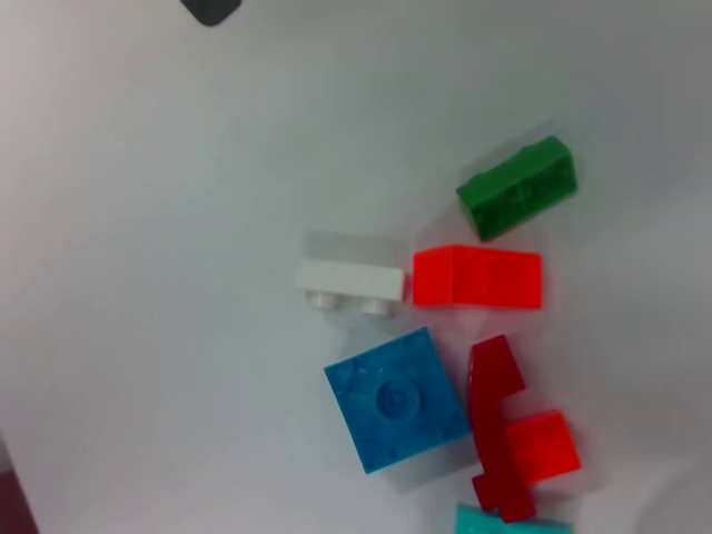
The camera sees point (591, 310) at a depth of 19.7 cm.
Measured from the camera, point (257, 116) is 21.3 cm away.
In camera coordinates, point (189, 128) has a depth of 21.5 cm.
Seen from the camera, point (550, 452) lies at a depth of 18.4 cm.
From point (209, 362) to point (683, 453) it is 14.0 cm.
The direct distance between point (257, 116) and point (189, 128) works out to 2.2 cm.
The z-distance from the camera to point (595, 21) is 20.5 cm.
